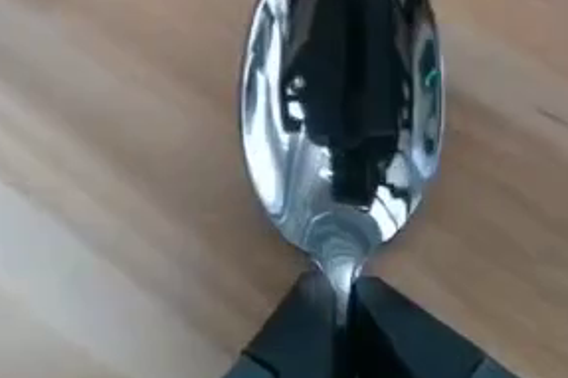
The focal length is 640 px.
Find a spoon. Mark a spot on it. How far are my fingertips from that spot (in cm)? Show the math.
Where the fingertips would meet: pixel (358, 299), depth ≈ 10.9 cm
Spoon: pixel (343, 92), depth ≈ 9.9 cm
Ahead = object depth - fingertip depth = 9.9 - 10.9 = -1.0 cm
Right of the fingertips ≈ -0.3 cm
Down from the fingertips ≈ -3.4 cm
Total distance = √(ahead² + right² + down²) = √((-1.0)² + (-0.3)² + (-3.4)²) = 3.6 cm
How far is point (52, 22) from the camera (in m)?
0.119
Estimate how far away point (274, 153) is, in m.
0.100
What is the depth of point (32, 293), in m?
0.110
